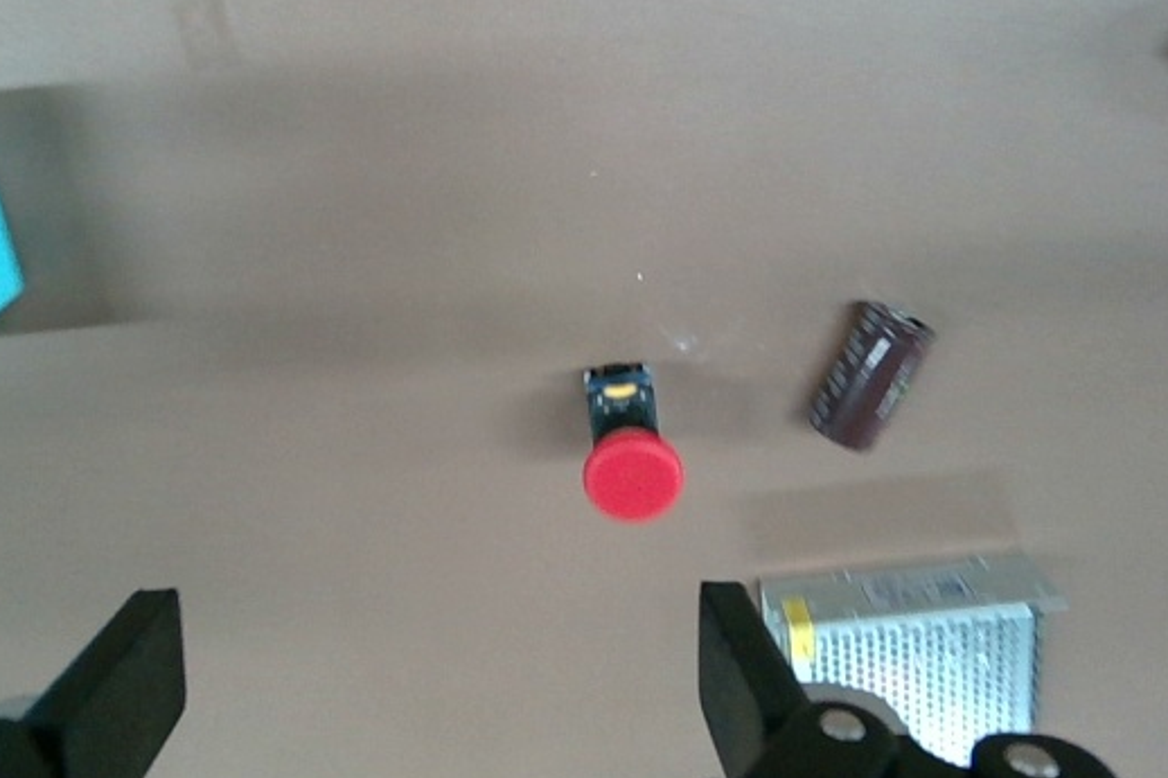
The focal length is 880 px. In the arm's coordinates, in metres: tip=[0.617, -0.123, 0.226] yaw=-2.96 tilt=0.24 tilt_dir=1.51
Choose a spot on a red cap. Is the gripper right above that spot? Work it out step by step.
Red cap: at (632, 470)
Where the gripper would land: (507, 246)
Error right in the image ~ 0.050 m
Error up in the image ~ -0.069 m
Image right, in the arm's axes = (cos(yaw), sin(yaw)) = (cos(-2.96), sin(-2.96)) = (-0.984, -0.181)
Image up, in the arm's axes = (-sin(yaw), cos(yaw)) = (0.181, -0.984)
Move = error right * image right + error up * image up = 0.050 * (-0.984, -0.181) + (-0.069) * (0.181, -0.984) = (-0.062, 0.059) m
Target = tip + move = (0.617, -0.123) + (-0.062, 0.059) = (0.555, -0.064) m
Distance to move = sqrt((-0.062)**2 + 0.059**2) = 0.086 m
Lined up (within 0.02 m)? 0.086 >= 0.02, so no
